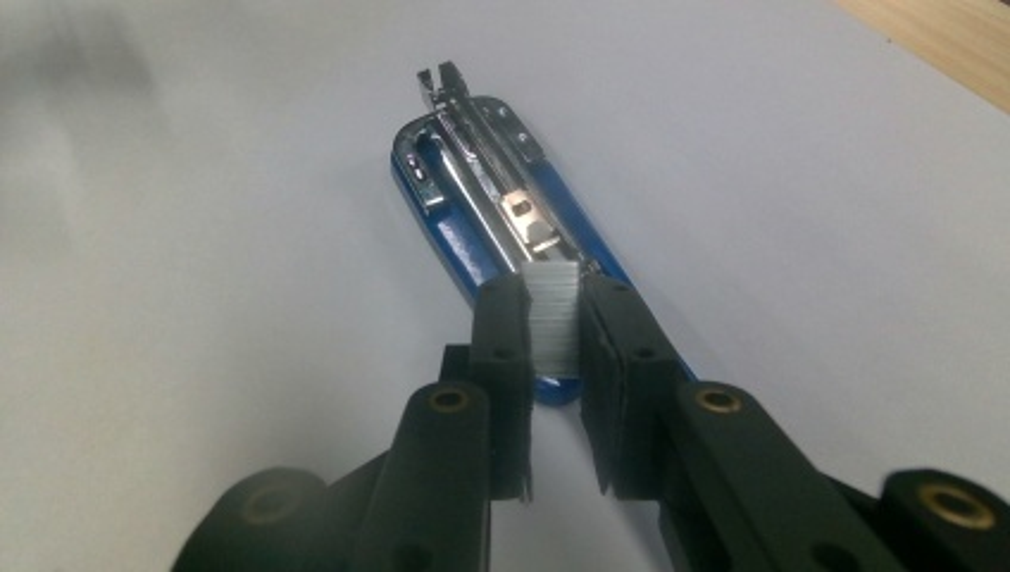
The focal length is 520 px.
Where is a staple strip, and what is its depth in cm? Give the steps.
Pixel: (549, 313)
Endpoints: (551, 260), (551, 380)
Size in the image = 380 - 260 = 120 px
Actual size ≈ 2.3 cm
Depth = focal length * actual size / size in the image = 520 * 2.3 / 120 = 10.0 cm
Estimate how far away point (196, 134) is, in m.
0.249
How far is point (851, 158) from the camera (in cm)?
21.0
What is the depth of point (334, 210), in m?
0.219
